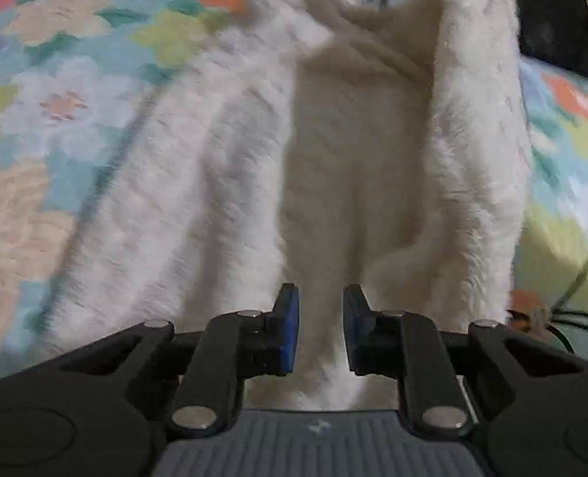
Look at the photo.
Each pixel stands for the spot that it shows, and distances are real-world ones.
- what is distance between the point at <228, 131> and the point at <256, 227>
- 10.1 cm
- How much distance lies between the point at <19, 353> and the point at <271, 44>, point to point?
- 33.3 cm
- So which is further, the point at <98, 7> or the point at <19, 353>?
- the point at <98, 7>
- How far does the point at <271, 44> lie from the point of view of this shot?
- 37.6 cm
